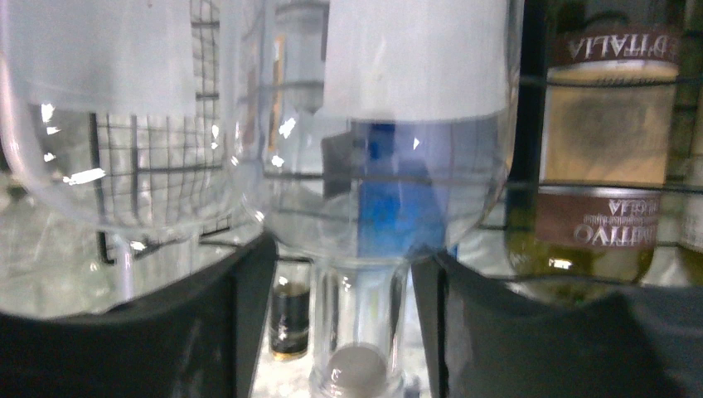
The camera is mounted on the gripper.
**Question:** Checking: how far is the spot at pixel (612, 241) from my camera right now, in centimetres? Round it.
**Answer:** ~17 centimetres

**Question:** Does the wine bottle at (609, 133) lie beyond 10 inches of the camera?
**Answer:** no

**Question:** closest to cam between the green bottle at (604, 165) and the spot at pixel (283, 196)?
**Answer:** the spot at pixel (283, 196)

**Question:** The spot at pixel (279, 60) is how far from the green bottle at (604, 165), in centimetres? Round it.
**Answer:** ~15 centimetres

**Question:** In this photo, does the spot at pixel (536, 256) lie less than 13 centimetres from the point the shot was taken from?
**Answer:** no

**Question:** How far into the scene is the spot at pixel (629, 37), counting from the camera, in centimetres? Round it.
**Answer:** ~16 centimetres

